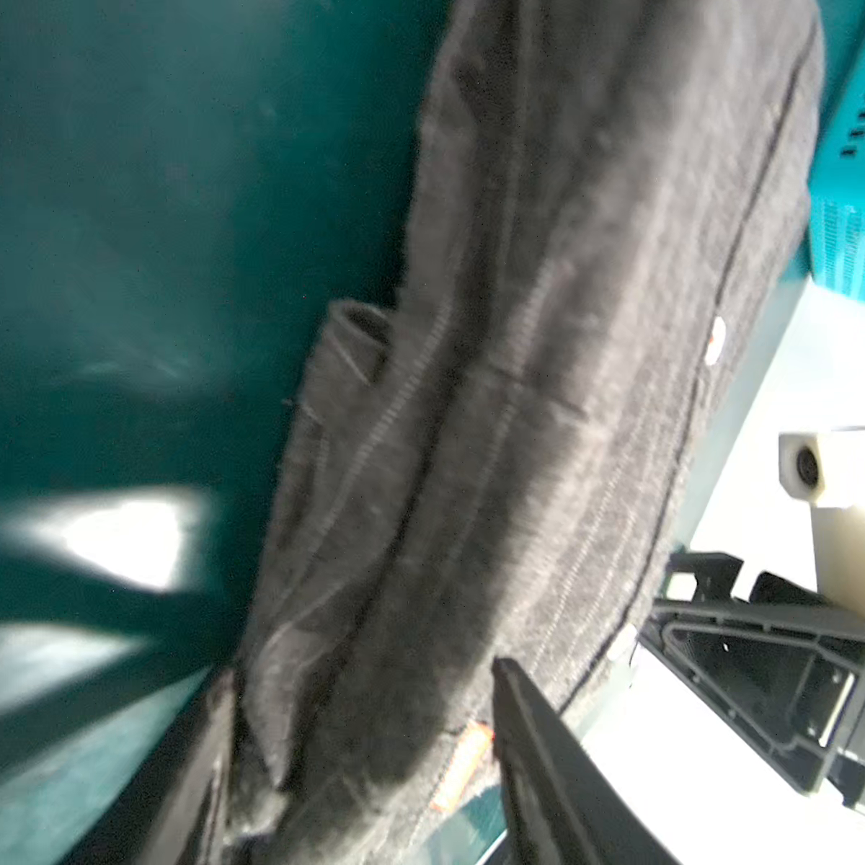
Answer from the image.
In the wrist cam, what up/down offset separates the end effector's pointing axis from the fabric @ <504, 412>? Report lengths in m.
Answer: up 0.056 m
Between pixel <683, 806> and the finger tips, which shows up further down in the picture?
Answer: pixel <683, 806>
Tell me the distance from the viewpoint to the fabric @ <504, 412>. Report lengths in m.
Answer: 0.073 m
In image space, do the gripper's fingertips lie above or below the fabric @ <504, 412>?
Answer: below
